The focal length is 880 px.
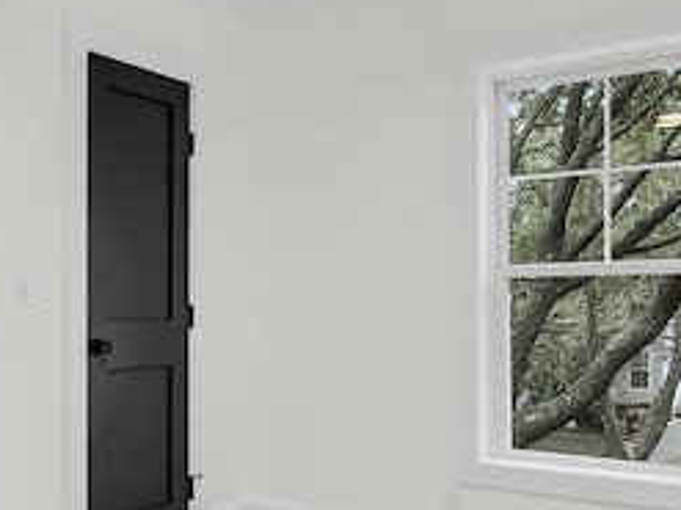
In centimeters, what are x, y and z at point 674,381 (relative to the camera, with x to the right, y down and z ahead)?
(132, 52, 360)

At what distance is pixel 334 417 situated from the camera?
417cm

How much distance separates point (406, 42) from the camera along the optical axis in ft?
13.6

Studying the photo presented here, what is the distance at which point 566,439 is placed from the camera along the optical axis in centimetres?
381

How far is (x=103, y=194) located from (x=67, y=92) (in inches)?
16.7

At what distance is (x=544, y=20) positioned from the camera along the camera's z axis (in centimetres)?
380

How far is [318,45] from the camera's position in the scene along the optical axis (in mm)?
4411

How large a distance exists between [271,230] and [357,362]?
829 millimetres

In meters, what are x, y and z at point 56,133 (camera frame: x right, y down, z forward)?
(-1.11, -0.46, 3.44)

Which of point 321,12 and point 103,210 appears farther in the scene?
point 321,12

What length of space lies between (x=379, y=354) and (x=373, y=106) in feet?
3.75

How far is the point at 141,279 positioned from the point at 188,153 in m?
0.67

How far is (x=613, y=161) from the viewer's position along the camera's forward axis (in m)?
3.74

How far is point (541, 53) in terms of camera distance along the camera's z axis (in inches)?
148

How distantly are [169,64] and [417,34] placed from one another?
1108 mm

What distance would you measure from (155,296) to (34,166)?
829 mm

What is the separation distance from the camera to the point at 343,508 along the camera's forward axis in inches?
161

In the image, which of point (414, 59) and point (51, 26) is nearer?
point (51, 26)

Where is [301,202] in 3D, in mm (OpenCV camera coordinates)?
(-199, -242, 4375)

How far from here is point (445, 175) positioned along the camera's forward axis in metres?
3.98
